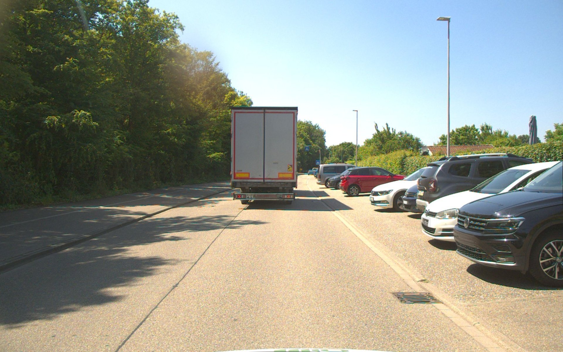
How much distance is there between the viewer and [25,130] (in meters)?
22.3

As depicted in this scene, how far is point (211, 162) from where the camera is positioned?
56.2m

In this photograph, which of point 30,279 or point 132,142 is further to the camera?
point 132,142

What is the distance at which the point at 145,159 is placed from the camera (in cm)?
3366

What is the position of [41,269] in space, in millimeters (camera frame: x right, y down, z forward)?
(-4030, 1507, 7790)

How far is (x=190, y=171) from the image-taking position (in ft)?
155

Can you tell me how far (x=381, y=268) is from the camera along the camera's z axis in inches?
291

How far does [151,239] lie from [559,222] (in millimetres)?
7864

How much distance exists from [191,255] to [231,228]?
142 inches

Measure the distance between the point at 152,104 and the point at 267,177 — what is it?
16711 mm

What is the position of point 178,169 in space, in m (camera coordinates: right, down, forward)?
(-10.18, -0.35, 44.64)

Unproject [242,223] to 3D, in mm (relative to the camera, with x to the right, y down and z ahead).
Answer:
(-1164, 1298, 12756)

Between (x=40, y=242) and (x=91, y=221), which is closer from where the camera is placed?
(x=40, y=242)

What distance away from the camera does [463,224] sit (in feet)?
22.8

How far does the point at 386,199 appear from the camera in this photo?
15931 millimetres

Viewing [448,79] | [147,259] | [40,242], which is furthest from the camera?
[448,79]

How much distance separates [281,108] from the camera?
58.4 feet

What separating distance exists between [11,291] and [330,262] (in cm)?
457

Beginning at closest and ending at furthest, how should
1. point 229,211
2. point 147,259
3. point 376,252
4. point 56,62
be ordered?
1. point 147,259
2. point 376,252
3. point 229,211
4. point 56,62

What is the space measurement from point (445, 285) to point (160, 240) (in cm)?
615

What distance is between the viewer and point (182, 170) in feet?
148

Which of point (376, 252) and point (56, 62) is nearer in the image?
point (376, 252)

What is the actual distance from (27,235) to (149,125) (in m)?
23.4
